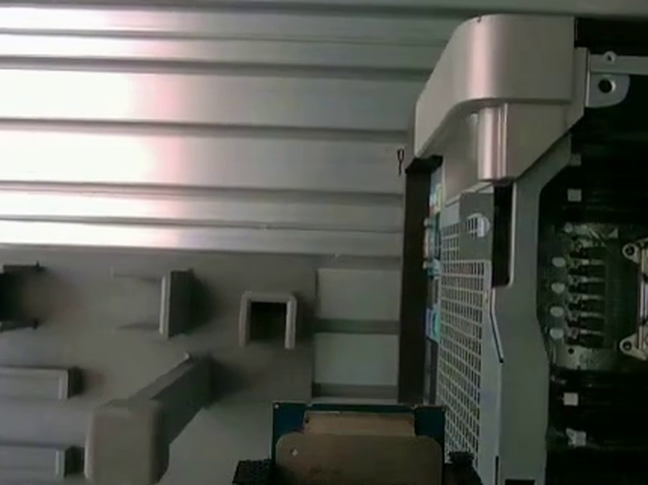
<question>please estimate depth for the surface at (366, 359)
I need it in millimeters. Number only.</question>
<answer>370</answer>
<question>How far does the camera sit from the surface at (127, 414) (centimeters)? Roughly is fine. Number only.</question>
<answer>22</answer>
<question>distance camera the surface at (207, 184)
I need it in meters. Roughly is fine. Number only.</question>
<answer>0.38</answer>
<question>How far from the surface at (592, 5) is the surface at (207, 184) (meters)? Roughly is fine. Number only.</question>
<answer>0.27</answer>
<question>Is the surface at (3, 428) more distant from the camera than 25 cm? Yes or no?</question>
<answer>yes</answer>
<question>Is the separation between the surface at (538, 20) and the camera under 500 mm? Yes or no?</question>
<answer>yes</answer>
